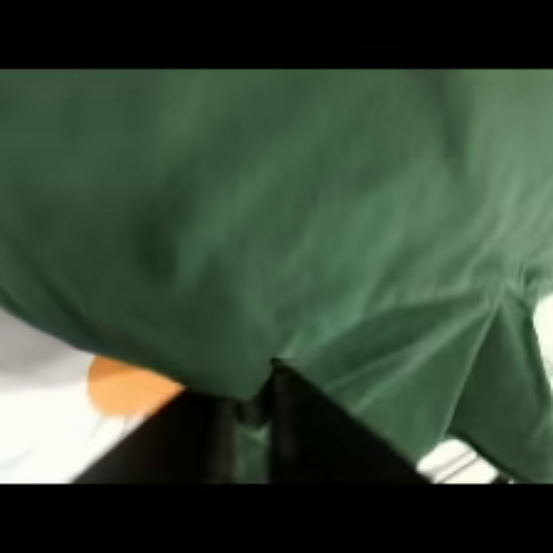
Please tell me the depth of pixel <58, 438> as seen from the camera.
14.6 cm

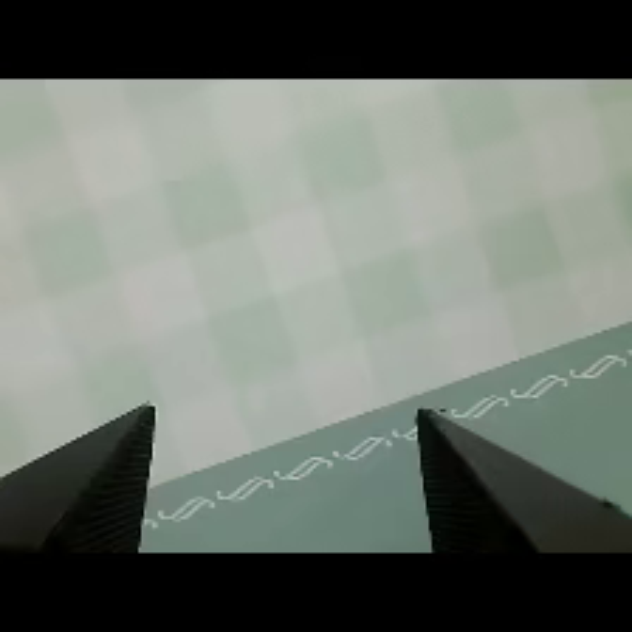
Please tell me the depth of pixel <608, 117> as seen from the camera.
36.7 cm

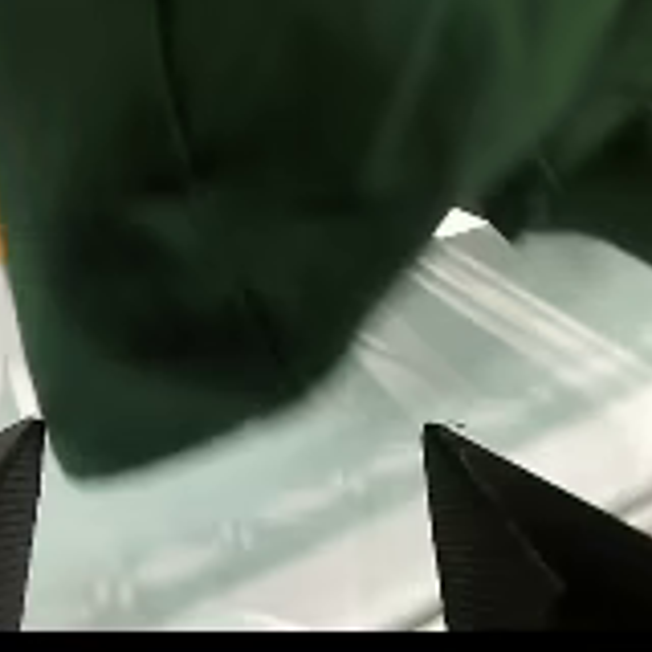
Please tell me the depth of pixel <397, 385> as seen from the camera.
26.1 cm

